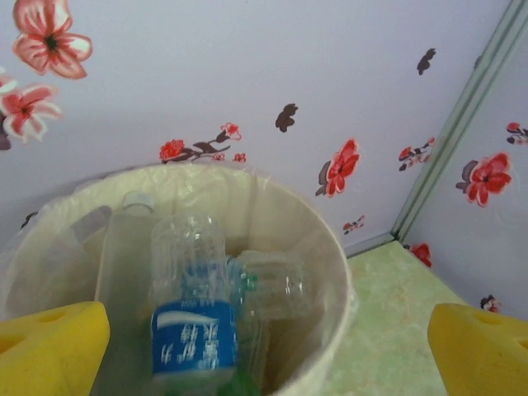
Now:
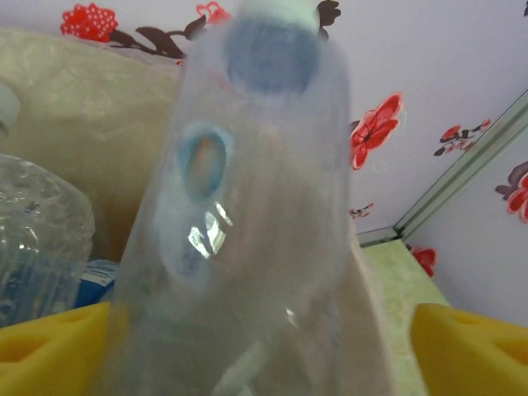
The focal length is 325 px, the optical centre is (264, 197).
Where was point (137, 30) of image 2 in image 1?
[193, 145]
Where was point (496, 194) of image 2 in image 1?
[457, 190]
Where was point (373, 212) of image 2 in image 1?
[366, 222]
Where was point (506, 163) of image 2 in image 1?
[456, 165]
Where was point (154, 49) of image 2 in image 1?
[202, 151]
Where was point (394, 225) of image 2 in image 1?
[391, 231]
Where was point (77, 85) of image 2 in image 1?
[174, 179]
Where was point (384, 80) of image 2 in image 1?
[338, 133]
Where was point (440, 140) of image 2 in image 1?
[399, 159]
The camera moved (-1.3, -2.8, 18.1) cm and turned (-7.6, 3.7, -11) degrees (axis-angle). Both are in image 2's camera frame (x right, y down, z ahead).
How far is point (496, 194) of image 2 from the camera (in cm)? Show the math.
Match in image 1: (457, 190)
Lens distortion: small
With the camera's turn undone = (457, 190) rotated by (7.6, -3.7, 11) degrees = (432, 182)
Disparity in x = 432 - 496 = -64 px
Pixels from centre = 432 - 264 = 168 px
Depth = (focal length * move right - pixels from centre * move ahead) / disparity = (325 * (-1.3) - 168 * 18.1) / (-64) = (-422.5 - 3040.8) / (-64) = -3463.3 / (-64) = 54.1 cm
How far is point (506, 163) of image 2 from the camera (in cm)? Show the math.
Match in image 1: (456, 165)
Lens distortion: small
With the camera's turn undone = (456, 165) rotated by (7.6, -3.7, 11) degrees = (438, 158)
Disparity in x = 438 - 506 = -68 px
Pixels from centre = 438 - 264 = 174 px
Depth = (focal length * move right - pixels from centre * move ahead) / disparity = (325 * (-1.3) - 174 * 18.1) / (-68) = (-422.5 - 3149.4) / (-68) = -3571.9 / (-68) = 52.5 cm
